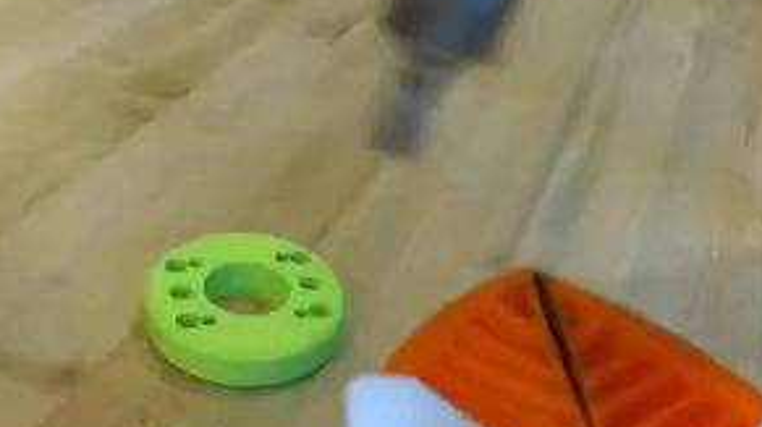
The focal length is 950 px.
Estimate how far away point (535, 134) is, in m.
0.604
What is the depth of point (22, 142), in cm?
52.9
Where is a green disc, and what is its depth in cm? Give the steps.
Pixel: (244, 302)
Endpoints: (145, 310), (341, 310)
Span in pixels = 341 - 145 = 196 px
Real span: about 8.4 cm
Depth = focal length * real span / span in pixels = 950 * 8.4 / 196 = 40.7 cm
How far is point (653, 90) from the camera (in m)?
0.679
